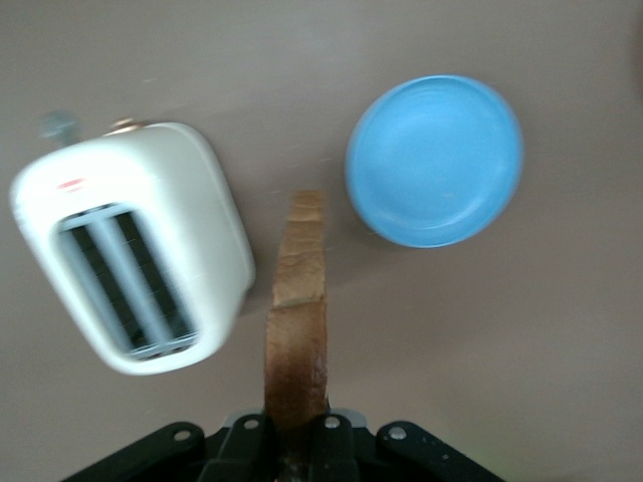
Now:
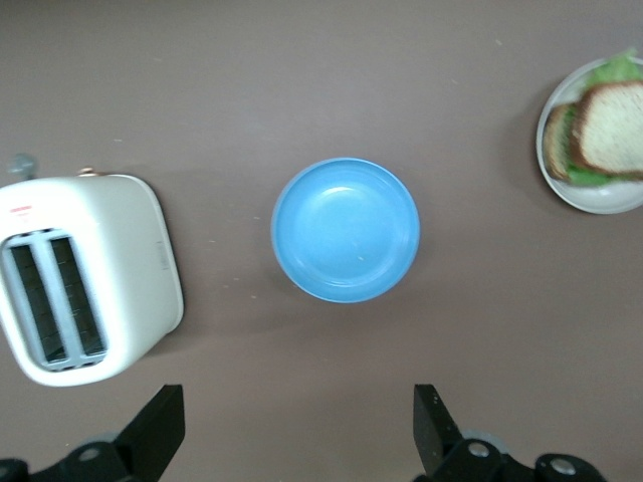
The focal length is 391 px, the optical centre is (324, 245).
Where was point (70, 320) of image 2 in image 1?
[149, 305]
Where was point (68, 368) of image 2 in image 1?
[156, 355]
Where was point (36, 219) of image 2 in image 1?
[91, 194]
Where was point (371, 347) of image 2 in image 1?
[459, 291]
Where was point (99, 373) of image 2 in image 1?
[191, 356]
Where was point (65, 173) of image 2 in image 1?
[100, 130]
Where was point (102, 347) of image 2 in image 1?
[188, 330]
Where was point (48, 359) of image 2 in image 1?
[132, 348]
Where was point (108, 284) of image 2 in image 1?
[186, 262]
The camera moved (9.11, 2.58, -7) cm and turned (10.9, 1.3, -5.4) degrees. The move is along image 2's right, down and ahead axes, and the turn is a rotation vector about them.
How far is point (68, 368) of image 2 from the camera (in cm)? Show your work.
In image 1: (156, 355)
Lens distortion: small
With the camera's turn undone = (156, 355) rotated by (-10.9, -1.3, 5.4) degrees = (119, 424)
Disparity in y = 424 - 368 = 56 px
Pixels from centre = 424 - 245 = 179 px
Depth = (focal length * move down - pixels from centre * move ahead) / disparity = (391 * 2.58 - 179 * (-7)) / 56 = (1008.78 - (-1253)) / 56 = 2261.78 / 56 = 40.4 cm
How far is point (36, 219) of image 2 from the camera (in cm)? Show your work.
In image 1: (91, 194)
Lens distortion: small
With the camera's turn undone = (91, 194) rotated by (-10.9, -1.3, 5.4) degrees = (84, 246)
Disparity in x = 84 - 36 = 48 px
Pixels from centre = 84 - 324 = -240 px
Depth = (focal length * move right - pixels from centre * move ahead) / disparity = (391 * 9.11 - (-240) * (-7)) / 48 = (3562.01 - 1680) / 48 = 1882.01 / 48 = 39.2 cm
